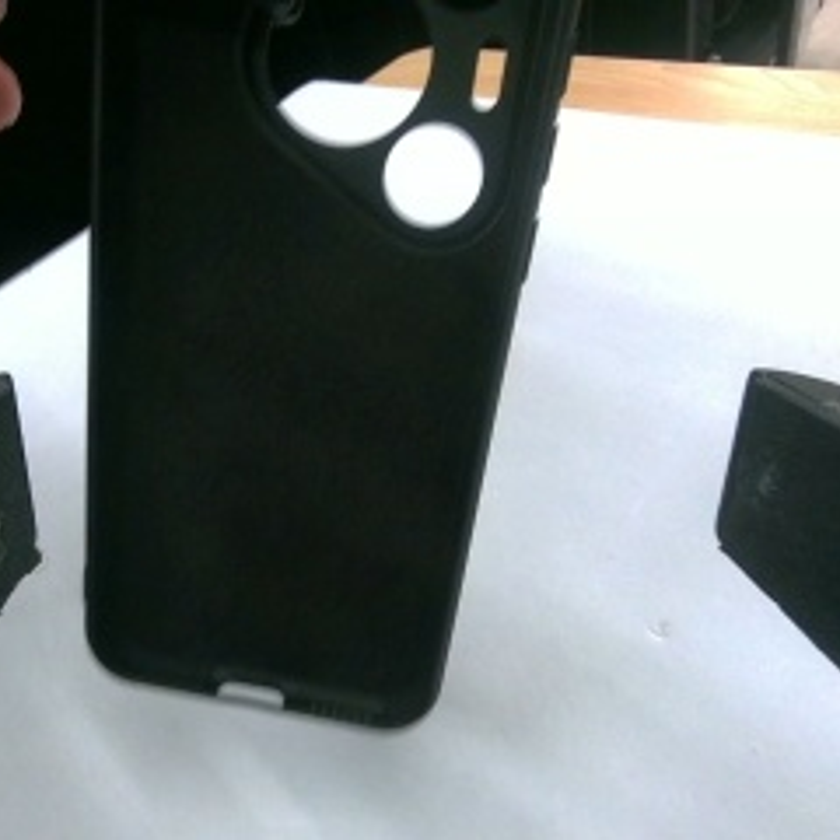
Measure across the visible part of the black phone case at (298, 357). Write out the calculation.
Real size ≈ 8.0 cm
Edge pixels: (92, 351), (501, 364)
Apparent size = √((501 - 92)² + (364 - 351)²) = 409 px
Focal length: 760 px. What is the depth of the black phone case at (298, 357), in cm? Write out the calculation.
Depth = focal length × real size / apparent size = 760 × 8.0 / 409 = 14.9 cm
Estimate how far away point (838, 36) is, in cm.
156.6
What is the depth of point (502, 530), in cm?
23.5
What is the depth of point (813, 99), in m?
0.39
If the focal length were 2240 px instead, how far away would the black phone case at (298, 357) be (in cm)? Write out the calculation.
Depth = focal length × real size / apparent size = 2240 × 8.0 / 409 = 43.8 cm
